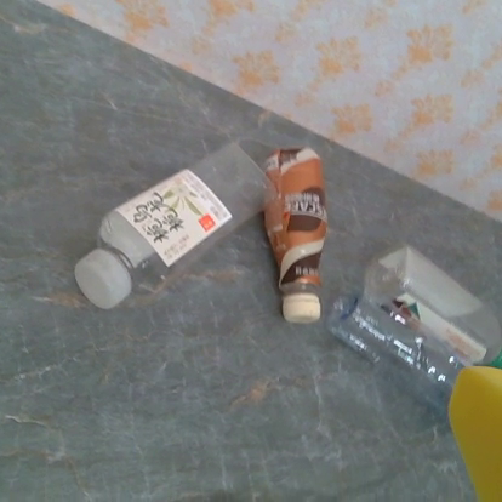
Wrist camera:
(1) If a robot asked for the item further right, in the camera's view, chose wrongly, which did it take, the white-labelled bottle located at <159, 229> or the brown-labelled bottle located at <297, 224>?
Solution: the white-labelled bottle
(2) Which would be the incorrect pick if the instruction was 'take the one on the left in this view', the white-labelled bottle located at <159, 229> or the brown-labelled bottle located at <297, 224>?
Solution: the brown-labelled bottle
